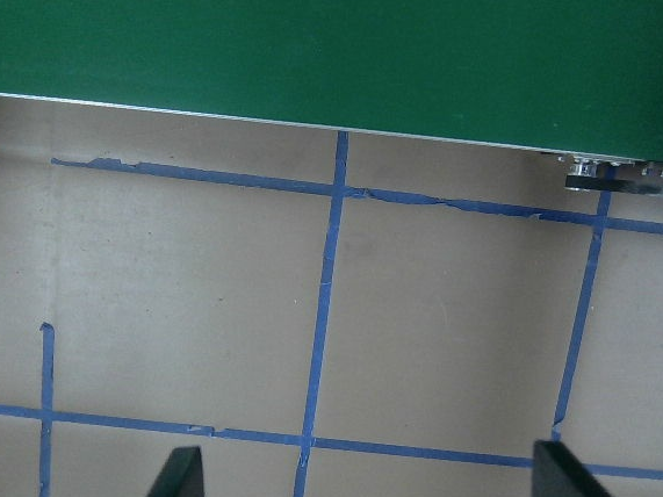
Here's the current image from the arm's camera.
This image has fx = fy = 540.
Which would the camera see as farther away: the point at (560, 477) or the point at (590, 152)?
the point at (590, 152)
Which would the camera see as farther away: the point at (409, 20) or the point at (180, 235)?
the point at (180, 235)
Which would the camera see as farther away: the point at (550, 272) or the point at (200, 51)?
the point at (550, 272)
